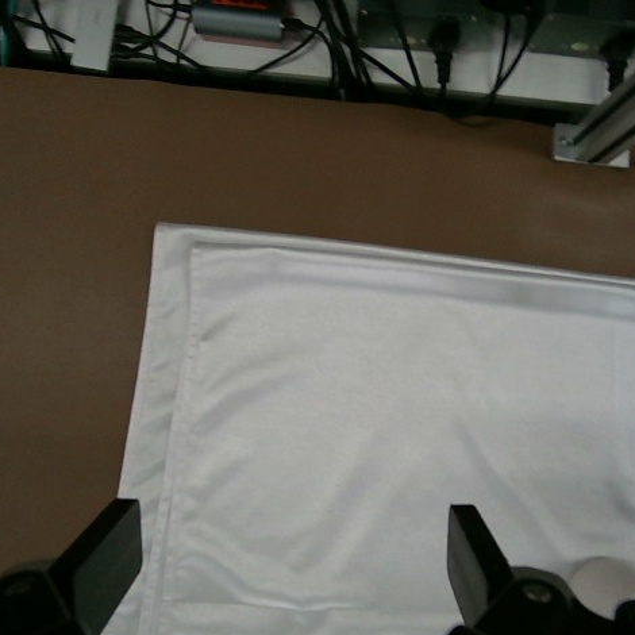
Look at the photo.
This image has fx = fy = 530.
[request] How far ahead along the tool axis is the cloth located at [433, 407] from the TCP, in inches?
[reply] ~14 in
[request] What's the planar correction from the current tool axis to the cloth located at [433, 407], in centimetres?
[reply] 11 cm to the right, 5 cm down
